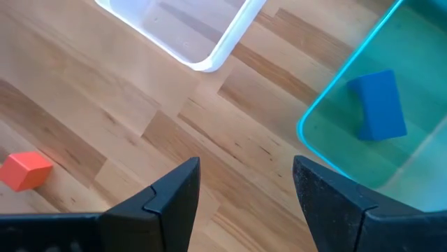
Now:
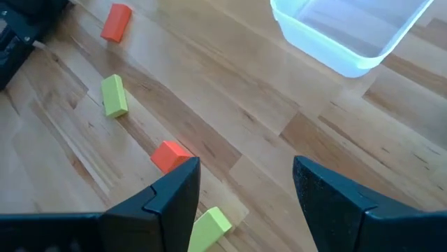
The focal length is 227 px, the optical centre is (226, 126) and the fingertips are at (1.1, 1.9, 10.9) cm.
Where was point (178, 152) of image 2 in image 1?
[31, 164]
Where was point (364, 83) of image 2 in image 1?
[220, 78]
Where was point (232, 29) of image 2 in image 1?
[83, 15]
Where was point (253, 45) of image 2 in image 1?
[107, 35]
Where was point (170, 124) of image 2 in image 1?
[26, 130]
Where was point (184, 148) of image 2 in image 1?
[46, 158]
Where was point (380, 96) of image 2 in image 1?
[233, 90]
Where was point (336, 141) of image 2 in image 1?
[195, 139]
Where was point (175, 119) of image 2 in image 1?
[31, 124]
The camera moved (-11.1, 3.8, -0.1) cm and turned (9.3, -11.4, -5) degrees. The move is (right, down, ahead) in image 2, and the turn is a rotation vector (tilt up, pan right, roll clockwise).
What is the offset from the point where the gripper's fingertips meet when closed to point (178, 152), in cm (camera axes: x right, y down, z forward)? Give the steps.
Match in image 1: (31, 164)
Lens distortion: small
Without the rotation = (31, 164) rotated by (-9.3, 11.4, 5) degrees = (91, 182)
Disparity in x = 91 - 178 = -87 px
Pixels from centre = 91 - 226 = -135 px
Depth = (focal length * move right - pixels from centre * move ahead) / disparity = (227 * (-11.1) - (-135) * (-0.1)) / (-87) = (-2519.7 - 13.5) / (-87) = -2533.2 / (-87) = 29.1 cm
Right of the camera = (x - centre x) * depth / focal length = (178 - 226) * 29.1 / 227 = -6.2 cm
Down from the camera = (y - centre y) * depth / focal length = (152 - 126) * 29.1 / 227 = 3.3 cm
Offset = (right, down, depth) - fingertips = (-6.2, 3.3, 29.1) - (1.1, 1.9, 10.9) = (-7.3, 1.4, 18.2) cm
If I closed now, would that point be between the fingertips? no
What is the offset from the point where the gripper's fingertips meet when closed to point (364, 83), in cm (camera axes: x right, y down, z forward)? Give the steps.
Match in image 1: (220, 78)
Lens distortion: small
Without the rotation = (220, 78) rotated by (-9.3, 11.4, 5) degrees = (268, 117)
Disparity in x = 268 - 364 = -96 px
Pixels from centre = 268 - 226 = 42 px
Depth = (focal length * move right - pixels from centre * move ahead) / disparity = (227 * (-11.1) - 42 * (-0.1)) / (-96) = (-2519.7 - (-4.2)) / (-96) = -2515.5 / (-96) = 26.2 cm
Right of the camera ≈ 16.1 cm
Down from the camera ≈ -5.0 cm
Offset = (right, down, depth) - fingertips = (16.1, -5.0, 26.2) - (1.1, 1.9, 10.9) = (15.0, -6.9, 15.3) cm
If I closed now, would that point be between the fingertips? no
